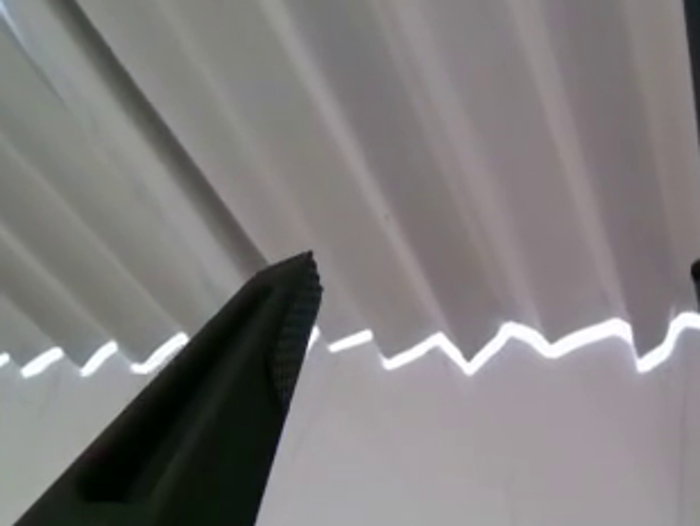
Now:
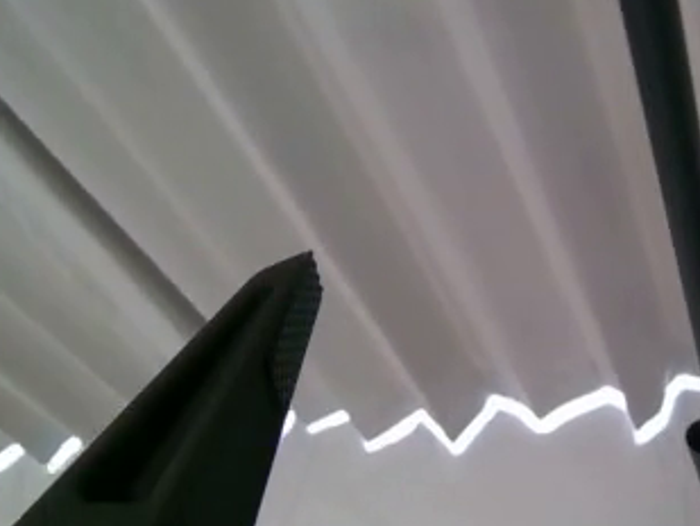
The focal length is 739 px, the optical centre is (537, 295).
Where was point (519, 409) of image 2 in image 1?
[532, 335]
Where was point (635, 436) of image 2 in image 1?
[638, 365]
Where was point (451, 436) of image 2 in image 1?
[467, 357]
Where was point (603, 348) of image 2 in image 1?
[615, 280]
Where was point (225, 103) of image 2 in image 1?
[286, 20]
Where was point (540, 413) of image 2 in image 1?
[551, 339]
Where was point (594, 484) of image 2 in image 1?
[598, 405]
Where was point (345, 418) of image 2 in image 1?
[368, 337]
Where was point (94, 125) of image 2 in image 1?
[162, 35]
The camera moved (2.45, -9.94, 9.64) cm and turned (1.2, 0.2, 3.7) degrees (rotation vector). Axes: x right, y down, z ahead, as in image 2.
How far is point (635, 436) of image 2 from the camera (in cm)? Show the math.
Match in image 1: (638, 365)
Lens distortion: small
Corrected for the turn = (638, 365) rotated by (-1.2, -0.2, -3.7) degrees = (640, 374)
Shift in y = 374 - 436 = -62 px
Pixels from centre = 374 - 295 = 79 px
Depth = (focal length * move down - pixels from centre * move ahead) / shift = (739 * (-9.94) - 79 * 9.64) / (-62) = (-7345.66 - 761.56) / (-62) = -8107.22 / (-62) = 130.8 cm
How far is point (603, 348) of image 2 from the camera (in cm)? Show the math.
Match in image 1: (615, 280)
Lens distortion: small
Corrected for the turn = (615, 280) rotated by (-1.2, -0.2, -3.7) degrees = (612, 291)
Shift in y = 291 - 348 = -57 px
Pixels from centre = 291 - 295 = -4 px
Depth = (focal length * move down - pixels from centre * move ahead) / shift = (739 * (-9.94) - (-4) * 9.64) / (-57) = (-7345.66 - (-38.56)) / (-57) = -7307.1 / (-57) = 128.2 cm
